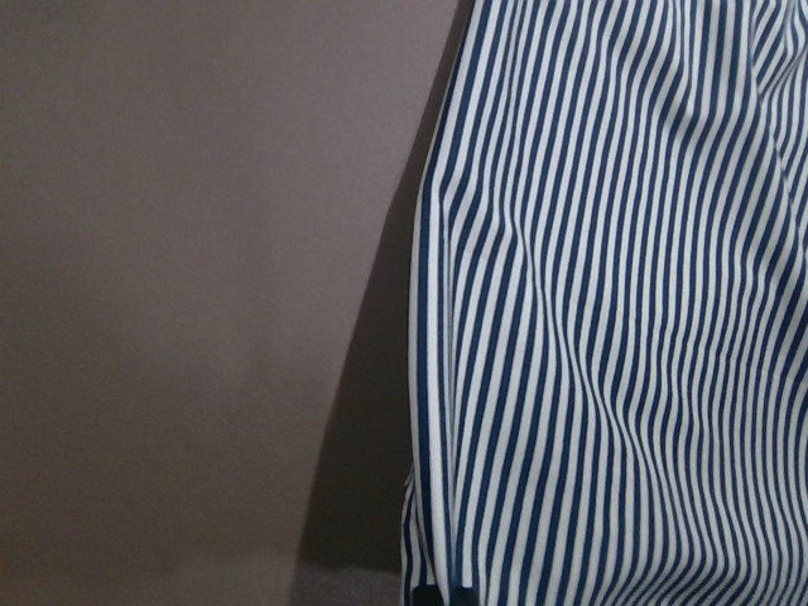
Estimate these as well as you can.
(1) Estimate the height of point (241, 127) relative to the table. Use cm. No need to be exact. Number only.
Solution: 0
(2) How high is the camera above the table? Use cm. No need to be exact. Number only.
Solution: 18
